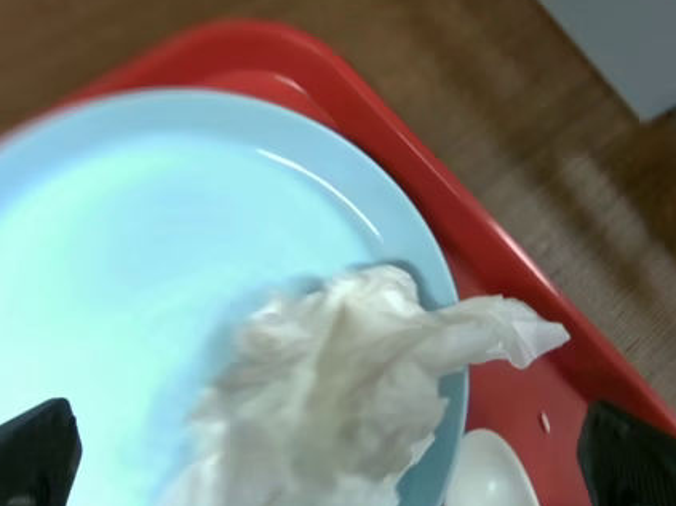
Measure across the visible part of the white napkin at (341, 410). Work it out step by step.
Actual size: about 6.6 cm
Endpoints: (248, 321), (404, 470)
Size in pixels = sqrt((404 - 248)^2 + (470 - 321)^2) = 216 px
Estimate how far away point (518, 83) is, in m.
0.233
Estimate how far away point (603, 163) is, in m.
0.228
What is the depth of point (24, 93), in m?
0.201
